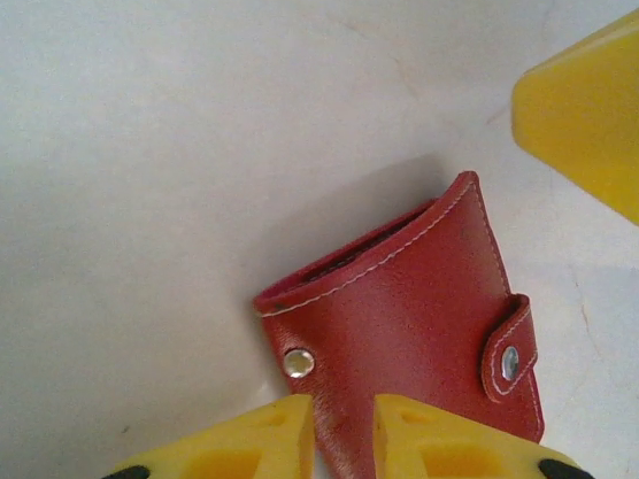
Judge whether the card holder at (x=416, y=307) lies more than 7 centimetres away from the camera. yes
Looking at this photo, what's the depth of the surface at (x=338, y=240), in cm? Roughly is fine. 12 centimetres
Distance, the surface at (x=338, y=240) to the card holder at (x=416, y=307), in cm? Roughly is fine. 3 centimetres
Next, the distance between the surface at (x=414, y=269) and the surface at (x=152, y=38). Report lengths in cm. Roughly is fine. 8 centimetres
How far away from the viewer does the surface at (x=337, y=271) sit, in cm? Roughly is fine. 10 centimetres
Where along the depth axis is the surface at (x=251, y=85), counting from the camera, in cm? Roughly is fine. 10 centimetres
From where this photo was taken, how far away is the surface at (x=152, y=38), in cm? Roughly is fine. 9 centimetres
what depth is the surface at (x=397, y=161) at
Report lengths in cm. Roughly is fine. 13 centimetres
